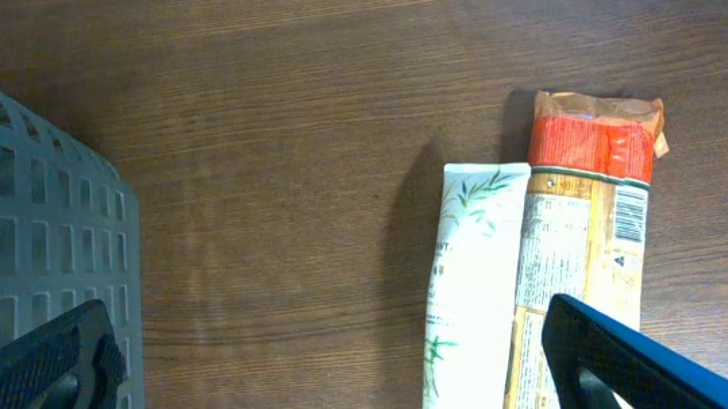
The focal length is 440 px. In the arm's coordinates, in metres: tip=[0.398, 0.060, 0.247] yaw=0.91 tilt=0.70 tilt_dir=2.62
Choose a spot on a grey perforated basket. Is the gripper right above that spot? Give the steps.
Grey perforated basket: at (19, 238)
Spot straight below the gripper: (368, 287)
Error right in the image ≈ -0.164 m
Error up in the image ≈ 0.026 m
Image right, in the arm's axes = (cos(yaw), sin(yaw)) = (cos(0.91), sin(0.91)) = (0.614, 0.790)
Image up, in the arm's axes = (-sin(yaw), cos(yaw)) = (-0.790, 0.614)
Move = error right * image right + error up * image up = -0.164 * (0.614, 0.790) + 0.026 * (-0.790, 0.614) = (-0.121, -0.114) m
New position = tip + move = (0.398, 0.060) + (-0.121, -0.114) = (0.277, -0.054) m
Distance to move = sqrt((-0.121)^2 + (-0.114)^2) = 0.166 m
Lined up (within 0.02 m)? 0.166 >= 0.02, so no
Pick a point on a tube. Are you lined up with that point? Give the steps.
Tube: at (472, 286)
Spot straight below the gripper: (368, 287)
Error right in the image ≈ 0.072 m
Error up in the image ≈ 0.002 m
Image right, in the arm's axes = (cos(yaw), sin(yaw)) = (cos(0.91), sin(0.91)) = (0.614, 0.790)
Image up, in the arm's axes = (-sin(yaw), cos(yaw)) = (-0.790, 0.614)
Move = error right * image right + error up * image up = 0.072 * (0.614, 0.790) + 0.002 * (-0.790, 0.614) = (0.043, 0.058) m
New position = tip + move = (0.398, 0.060) + (0.043, 0.058) = (0.441, 0.118) m
Distance to move = sqrt(0.043^2 + 0.058^2) = 0.072 m
Lined up (within 0.02 m)? 0.072 >= 0.02, so no
